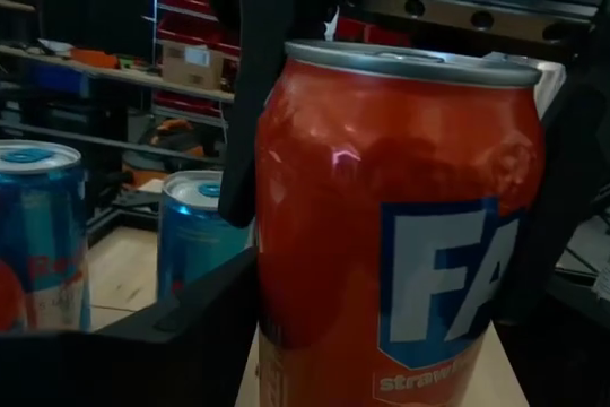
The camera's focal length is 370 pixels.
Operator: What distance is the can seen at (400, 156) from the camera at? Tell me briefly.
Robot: Approximately 0.060 metres.
